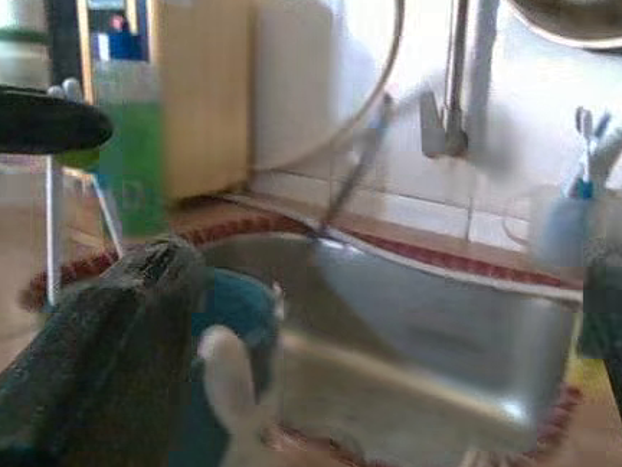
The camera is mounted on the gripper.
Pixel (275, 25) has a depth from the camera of 76.1 cm.
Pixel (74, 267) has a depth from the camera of 52.8 cm.
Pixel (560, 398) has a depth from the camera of 34.6 cm.
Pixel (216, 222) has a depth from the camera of 67.8 cm.
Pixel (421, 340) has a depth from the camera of 61.6 cm.
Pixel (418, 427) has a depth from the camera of 56.9 cm.
